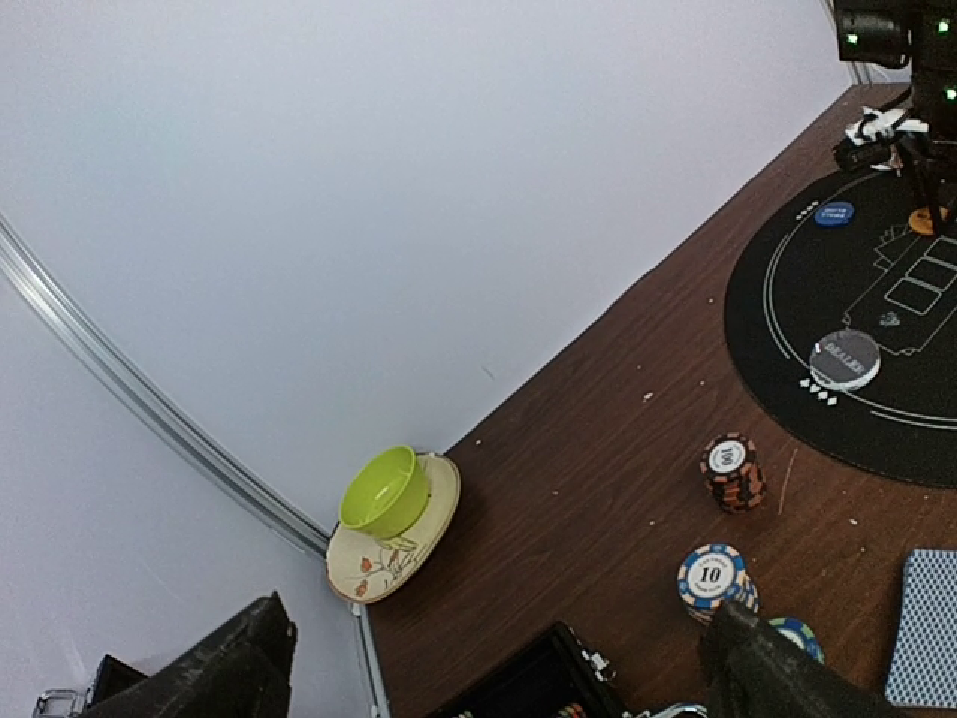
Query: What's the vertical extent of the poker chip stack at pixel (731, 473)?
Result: 4cm
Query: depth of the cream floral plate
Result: 52cm
